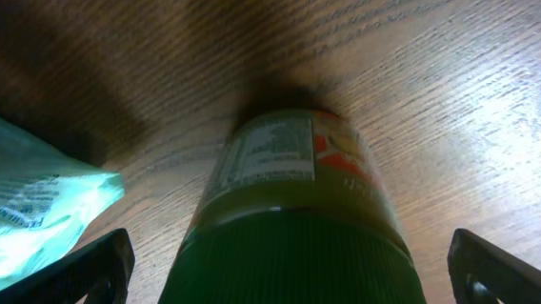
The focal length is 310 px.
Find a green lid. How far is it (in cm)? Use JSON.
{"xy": [279, 256], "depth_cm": 5.8}
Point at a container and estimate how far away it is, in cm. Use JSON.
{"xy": [293, 240], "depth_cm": 6.1}
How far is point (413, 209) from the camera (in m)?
0.15
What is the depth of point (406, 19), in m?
0.11
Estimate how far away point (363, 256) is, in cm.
6.1
